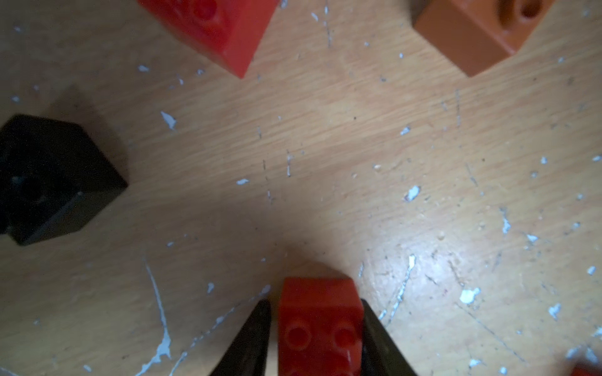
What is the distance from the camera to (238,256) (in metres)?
0.09

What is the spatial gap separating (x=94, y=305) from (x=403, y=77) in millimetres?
165

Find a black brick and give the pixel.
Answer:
(49, 179)

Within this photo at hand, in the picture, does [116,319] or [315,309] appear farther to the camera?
[116,319]

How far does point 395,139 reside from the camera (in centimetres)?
8.8

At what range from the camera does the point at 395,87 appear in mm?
86

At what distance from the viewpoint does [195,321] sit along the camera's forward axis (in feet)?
0.32

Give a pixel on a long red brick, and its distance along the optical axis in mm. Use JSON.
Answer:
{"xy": [215, 26], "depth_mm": 63}

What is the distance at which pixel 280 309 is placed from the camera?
0.08 meters

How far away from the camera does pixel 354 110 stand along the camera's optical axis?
0.09 metres

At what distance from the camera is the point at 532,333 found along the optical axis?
100mm

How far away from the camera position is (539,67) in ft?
0.28

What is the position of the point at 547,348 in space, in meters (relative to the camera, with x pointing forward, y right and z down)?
(0.101, 0.115, 0.072)

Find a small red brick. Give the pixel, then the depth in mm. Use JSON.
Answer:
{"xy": [320, 328], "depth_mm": 76}

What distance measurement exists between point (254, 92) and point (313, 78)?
0.080ft

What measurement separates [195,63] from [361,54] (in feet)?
0.22

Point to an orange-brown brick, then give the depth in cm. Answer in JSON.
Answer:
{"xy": [472, 35], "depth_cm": 7.2}

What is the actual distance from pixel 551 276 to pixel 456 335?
0.05 meters

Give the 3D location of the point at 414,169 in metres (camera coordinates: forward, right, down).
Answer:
(0.090, 0.045, -0.008)
